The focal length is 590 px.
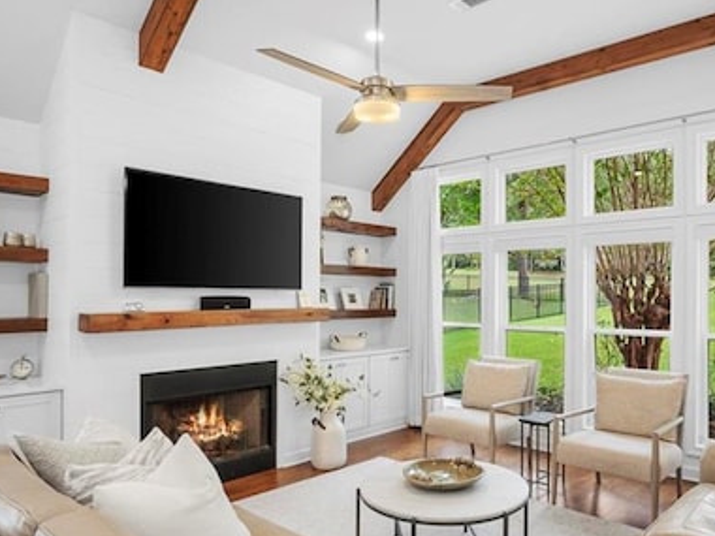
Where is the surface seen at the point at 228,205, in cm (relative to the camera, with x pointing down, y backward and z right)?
(-47, -461, -95)

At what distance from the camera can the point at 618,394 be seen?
3928 mm

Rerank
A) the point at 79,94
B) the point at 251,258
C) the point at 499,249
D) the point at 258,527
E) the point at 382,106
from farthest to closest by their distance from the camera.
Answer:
the point at 499,249
the point at 251,258
the point at 79,94
the point at 382,106
the point at 258,527

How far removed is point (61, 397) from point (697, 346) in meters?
4.46

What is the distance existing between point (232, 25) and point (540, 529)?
394cm

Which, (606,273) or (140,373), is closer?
(140,373)

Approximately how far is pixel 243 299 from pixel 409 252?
2.20 meters

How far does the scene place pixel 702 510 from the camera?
7.88 feet

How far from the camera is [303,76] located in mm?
4929

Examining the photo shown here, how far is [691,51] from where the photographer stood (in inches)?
169

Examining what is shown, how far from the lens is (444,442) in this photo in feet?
18.0

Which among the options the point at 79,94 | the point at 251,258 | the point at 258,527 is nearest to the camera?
the point at 258,527

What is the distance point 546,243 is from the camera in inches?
208

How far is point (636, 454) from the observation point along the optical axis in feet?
11.0

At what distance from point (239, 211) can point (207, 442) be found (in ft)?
5.72

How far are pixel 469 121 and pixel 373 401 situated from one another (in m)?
2.99

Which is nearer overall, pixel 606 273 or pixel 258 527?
pixel 258 527

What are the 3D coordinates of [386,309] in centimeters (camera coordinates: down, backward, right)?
(45, -645, 34)

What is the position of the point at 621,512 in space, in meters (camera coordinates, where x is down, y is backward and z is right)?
(1.58, -3.65, 1.72)

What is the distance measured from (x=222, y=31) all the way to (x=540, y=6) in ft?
7.46

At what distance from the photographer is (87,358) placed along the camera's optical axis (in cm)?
396

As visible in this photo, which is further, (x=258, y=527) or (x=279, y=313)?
(x=279, y=313)

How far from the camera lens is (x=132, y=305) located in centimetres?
416
